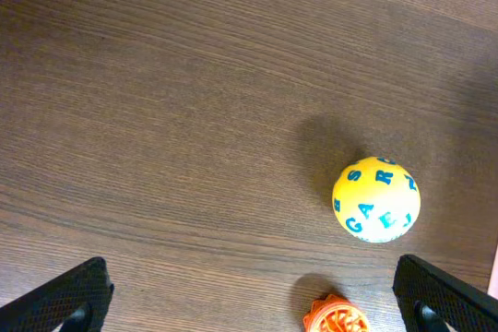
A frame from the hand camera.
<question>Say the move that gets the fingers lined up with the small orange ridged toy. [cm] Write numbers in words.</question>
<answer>right by six centimetres, down by fourteen centimetres</answer>
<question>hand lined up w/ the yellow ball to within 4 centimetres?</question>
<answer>no</answer>
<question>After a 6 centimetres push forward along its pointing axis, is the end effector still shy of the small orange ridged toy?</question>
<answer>yes</answer>
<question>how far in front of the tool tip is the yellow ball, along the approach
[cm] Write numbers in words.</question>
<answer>eleven centimetres</answer>
